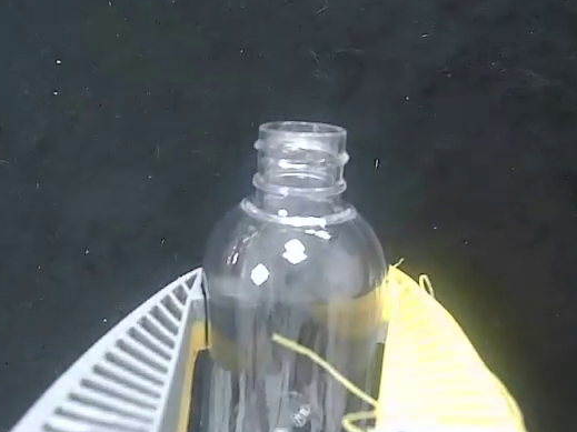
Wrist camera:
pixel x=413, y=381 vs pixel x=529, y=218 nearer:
Pixel x=413, y=381.
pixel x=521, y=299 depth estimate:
19.5 cm.
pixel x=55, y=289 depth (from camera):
22.6 cm.
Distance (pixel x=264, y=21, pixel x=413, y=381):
16.2 cm.
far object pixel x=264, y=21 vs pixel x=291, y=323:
Pixel x=264, y=21.
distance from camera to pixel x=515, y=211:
19.7 cm.
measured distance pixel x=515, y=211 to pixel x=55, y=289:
19.8 cm.
